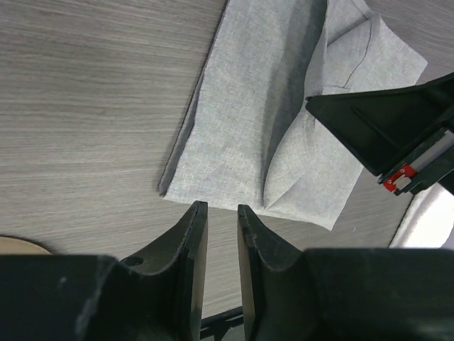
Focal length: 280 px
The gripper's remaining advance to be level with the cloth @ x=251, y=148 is 125 mm.
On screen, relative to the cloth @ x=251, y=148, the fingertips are lower.
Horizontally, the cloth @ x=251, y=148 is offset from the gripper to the right.
